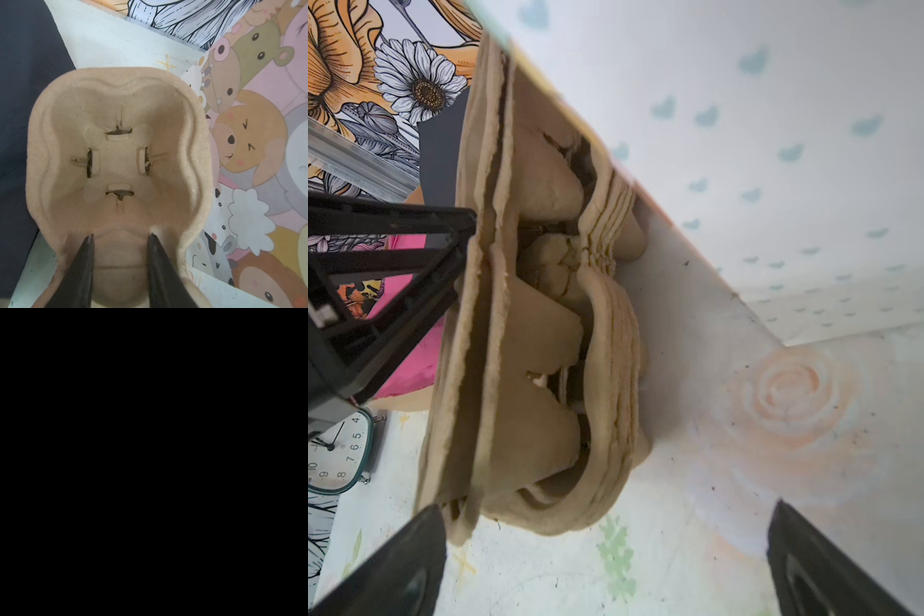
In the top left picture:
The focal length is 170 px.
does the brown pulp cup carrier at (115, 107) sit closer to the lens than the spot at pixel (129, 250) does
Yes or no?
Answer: No
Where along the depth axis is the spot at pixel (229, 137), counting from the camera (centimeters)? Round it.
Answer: 17 centimeters
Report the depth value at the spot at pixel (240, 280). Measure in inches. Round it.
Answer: 6 inches
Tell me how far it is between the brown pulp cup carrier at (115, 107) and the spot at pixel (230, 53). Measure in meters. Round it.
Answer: 0.12 meters
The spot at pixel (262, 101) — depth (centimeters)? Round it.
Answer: 14 centimeters
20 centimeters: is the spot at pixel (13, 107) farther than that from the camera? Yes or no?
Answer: No
